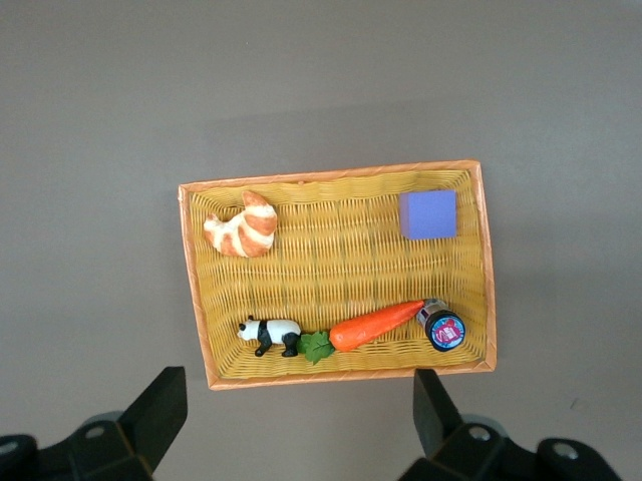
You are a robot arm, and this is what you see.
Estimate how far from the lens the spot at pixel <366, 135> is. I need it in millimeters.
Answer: Approximately 556 millimeters.
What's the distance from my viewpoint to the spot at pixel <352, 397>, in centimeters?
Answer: Close to 59.3 centimeters.
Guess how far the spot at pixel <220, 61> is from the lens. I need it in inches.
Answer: Estimated at 21.7 inches.
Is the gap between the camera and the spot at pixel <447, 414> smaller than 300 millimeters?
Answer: Yes
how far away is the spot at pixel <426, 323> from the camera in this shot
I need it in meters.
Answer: About 0.502 meters.
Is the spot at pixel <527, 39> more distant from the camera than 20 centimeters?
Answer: Yes
